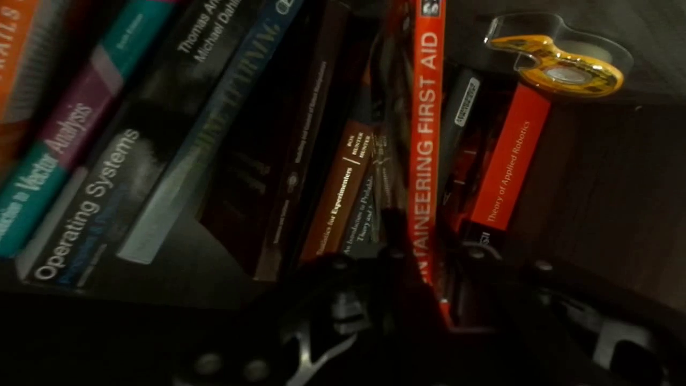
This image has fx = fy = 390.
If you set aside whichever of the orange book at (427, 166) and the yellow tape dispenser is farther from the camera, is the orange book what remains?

yes

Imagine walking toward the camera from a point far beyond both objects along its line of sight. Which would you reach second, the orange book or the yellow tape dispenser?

the orange book

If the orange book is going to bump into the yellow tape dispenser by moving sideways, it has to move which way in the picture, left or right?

right

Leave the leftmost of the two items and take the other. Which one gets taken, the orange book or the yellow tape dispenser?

the yellow tape dispenser

